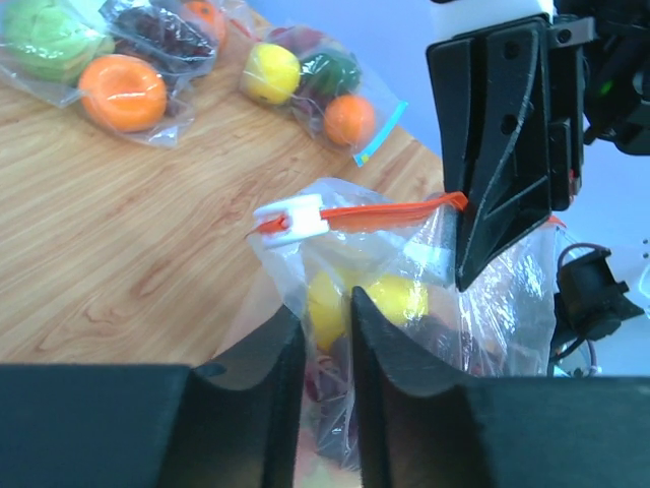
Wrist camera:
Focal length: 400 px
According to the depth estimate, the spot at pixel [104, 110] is 16.0 inches from the camera.
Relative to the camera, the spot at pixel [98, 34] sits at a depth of 15.8 inches.
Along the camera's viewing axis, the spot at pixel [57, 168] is 15.4 inches out.
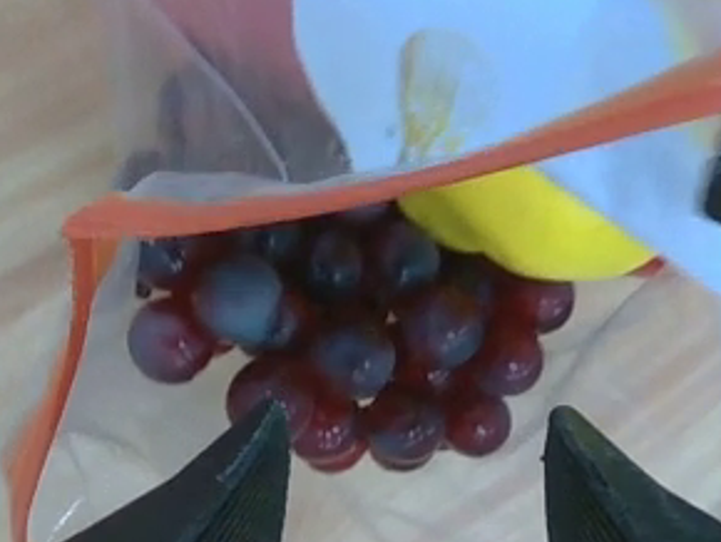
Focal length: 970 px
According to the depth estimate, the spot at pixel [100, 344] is 11.6 inches from the camera.
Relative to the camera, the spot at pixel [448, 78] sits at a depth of 5.4 inches.
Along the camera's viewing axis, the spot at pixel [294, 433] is 8.9 inches out.
